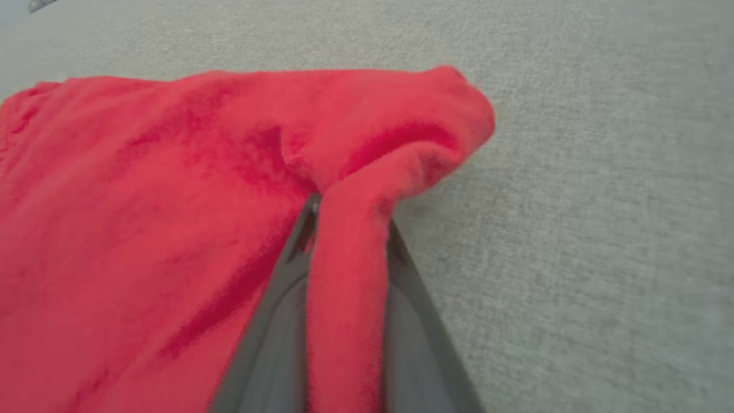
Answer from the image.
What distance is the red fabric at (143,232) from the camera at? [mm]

The depth of the red fabric at (143,232) is 116 mm.

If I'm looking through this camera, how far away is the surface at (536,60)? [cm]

In this image, the depth of the surface at (536,60) is roughly 18.1 cm.

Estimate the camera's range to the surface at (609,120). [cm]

The surface at (609,120) has a depth from the camera of 15.1 cm.

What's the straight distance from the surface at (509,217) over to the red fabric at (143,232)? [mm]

The 3D distance between the surface at (509,217) and the red fabric at (143,232) comes to 116 mm.

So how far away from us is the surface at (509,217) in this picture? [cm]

Looking through the camera, the surface at (509,217) is about 13.1 cm away.

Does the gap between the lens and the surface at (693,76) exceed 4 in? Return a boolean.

True

